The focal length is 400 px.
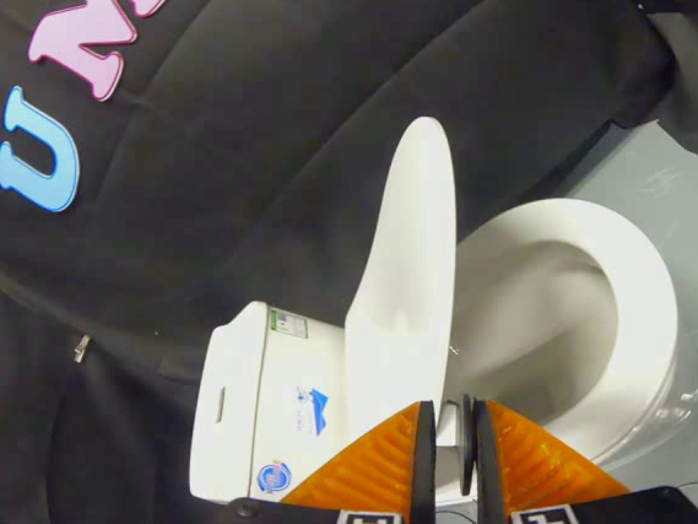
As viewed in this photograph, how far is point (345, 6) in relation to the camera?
0.53m

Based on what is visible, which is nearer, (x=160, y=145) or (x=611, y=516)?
(x=611, y=516)

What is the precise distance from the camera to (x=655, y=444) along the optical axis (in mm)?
472

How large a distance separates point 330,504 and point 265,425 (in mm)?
435

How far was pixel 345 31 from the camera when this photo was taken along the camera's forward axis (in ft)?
1.83

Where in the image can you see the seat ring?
(645, 308)

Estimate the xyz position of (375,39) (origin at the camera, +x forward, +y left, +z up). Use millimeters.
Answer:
(570, -22, 417)

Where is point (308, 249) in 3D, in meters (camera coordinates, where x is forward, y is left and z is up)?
(0.927, 0.095, 0.031)

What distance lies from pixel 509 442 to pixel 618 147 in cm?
95.1

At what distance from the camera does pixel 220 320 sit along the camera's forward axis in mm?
1134

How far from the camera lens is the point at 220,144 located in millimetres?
721

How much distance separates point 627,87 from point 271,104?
2.364ft

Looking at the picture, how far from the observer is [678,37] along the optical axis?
0.49 meters

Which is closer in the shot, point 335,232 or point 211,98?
point 211,98

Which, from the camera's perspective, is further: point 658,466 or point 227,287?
point 227,287

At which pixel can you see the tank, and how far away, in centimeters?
(255,406), 48.5 centimeters

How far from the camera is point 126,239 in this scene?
0.90 metres

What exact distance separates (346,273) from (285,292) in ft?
0.59

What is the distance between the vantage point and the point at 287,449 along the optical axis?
0.46m

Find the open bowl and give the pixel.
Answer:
(544,314)
